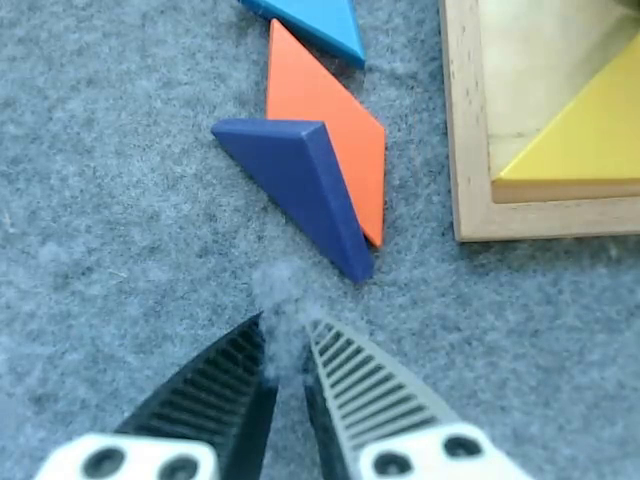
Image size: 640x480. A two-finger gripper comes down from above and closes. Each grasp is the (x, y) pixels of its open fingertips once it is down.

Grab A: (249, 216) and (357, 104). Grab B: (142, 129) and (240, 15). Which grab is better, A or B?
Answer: A

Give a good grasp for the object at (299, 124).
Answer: [[259, 214], [358, 116]]

